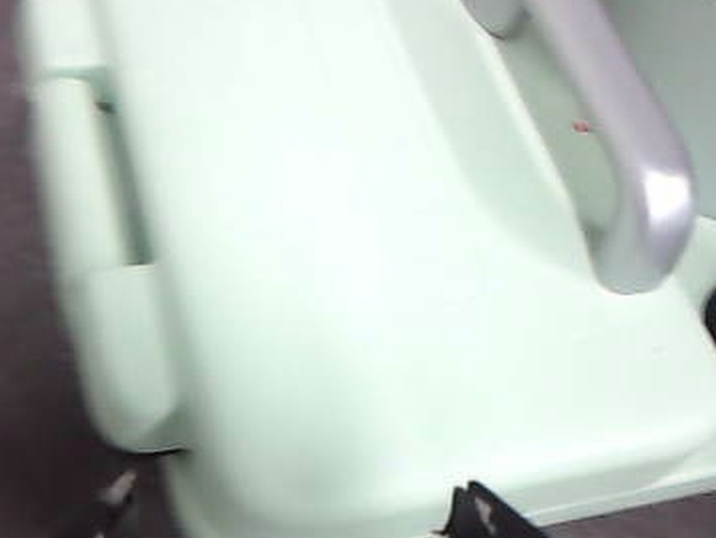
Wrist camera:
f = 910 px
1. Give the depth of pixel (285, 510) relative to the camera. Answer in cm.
I'd estimate 22.8 cm.
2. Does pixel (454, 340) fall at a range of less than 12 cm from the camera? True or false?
False.
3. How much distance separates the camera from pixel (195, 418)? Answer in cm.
The camera is 24.1 cm from pixel (195, 418).
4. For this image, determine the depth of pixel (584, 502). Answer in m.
Estimated at 0.280 m.
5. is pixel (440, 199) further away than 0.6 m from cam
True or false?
False.
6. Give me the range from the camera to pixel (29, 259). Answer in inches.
13.5 in or so.
